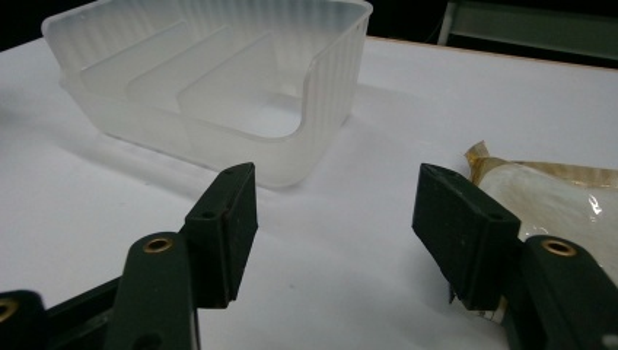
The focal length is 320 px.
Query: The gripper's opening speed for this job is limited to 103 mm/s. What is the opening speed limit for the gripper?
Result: The gripper's opening speed limit is 103 mm/s.
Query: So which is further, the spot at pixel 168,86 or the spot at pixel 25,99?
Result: the spot at pixel 25,99
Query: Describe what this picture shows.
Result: Two black gripper fingers are held over a white surface, with an empty translucent plastic tray behind them and part of a shiny clear and brownish packet at the right.
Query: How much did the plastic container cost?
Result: The photo doesn't show what the container cost, so I can't tell.
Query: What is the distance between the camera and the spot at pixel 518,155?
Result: approximately 244 millimeters
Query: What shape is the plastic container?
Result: Roughly rectangular, with an open top
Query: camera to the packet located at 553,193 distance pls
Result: approximately 164 millimeters
